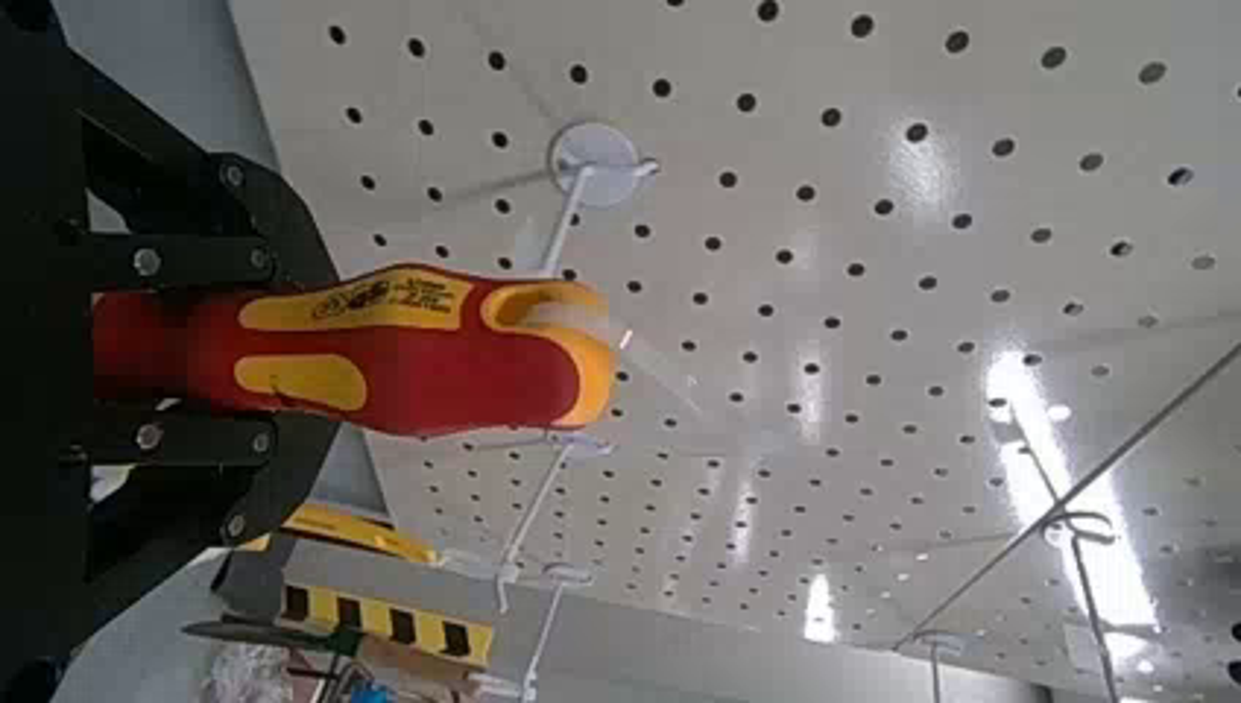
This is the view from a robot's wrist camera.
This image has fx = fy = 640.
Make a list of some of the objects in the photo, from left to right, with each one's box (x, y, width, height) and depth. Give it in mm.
white metal hook: [521, 562, 73, 141]; 484 mm
white metal hook: [539, 123, 120, 155]; 236 mm
white metal hook: [913, 630, 53, 73]; 469 mm
white metal hook: [1042, 513, 79, 190]; 351 mm

